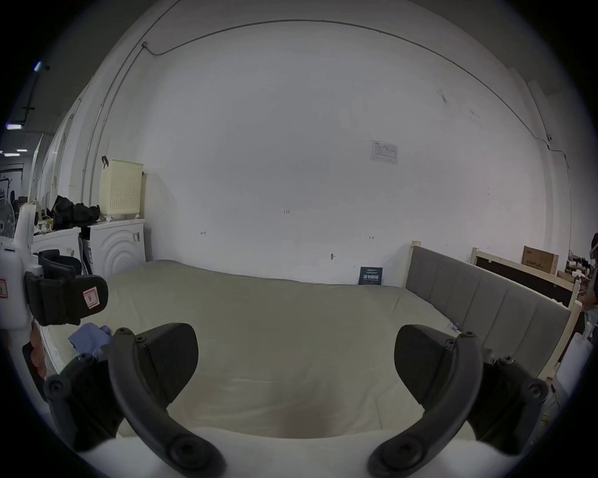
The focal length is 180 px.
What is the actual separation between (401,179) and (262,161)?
3.346 ft

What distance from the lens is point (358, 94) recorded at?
1027mm

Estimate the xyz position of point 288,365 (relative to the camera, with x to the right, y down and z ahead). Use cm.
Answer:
(-3.2, 38.6, 45.4)

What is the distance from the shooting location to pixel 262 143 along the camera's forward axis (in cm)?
112.1

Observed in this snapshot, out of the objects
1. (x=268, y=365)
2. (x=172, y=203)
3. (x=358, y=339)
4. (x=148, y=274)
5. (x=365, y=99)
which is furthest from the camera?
(x=172, y=203)

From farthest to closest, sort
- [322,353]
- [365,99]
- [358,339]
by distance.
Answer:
1. [365,99]
2. [358,339]
3. [322,353]

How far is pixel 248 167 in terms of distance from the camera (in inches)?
45.31

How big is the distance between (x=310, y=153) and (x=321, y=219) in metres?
0.463

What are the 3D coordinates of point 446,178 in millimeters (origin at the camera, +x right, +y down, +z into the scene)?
(1231, -514, 1090)

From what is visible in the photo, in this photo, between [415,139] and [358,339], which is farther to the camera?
[415,139]

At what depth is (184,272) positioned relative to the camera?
1055 mm

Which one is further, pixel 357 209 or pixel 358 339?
pixel 357 209

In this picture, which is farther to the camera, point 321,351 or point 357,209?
point 357,209

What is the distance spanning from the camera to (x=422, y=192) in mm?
1123

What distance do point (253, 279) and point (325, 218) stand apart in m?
0.634

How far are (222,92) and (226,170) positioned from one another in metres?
0.738

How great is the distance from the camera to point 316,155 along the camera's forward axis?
3.686 feet

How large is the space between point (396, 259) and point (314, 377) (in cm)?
107.5

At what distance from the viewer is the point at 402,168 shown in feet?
3.632

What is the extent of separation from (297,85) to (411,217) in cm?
134.3

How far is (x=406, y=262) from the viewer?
3.872 ft

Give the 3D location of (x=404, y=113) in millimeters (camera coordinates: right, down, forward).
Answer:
(859, -1029, 1030)

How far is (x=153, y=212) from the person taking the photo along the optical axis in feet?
4.035
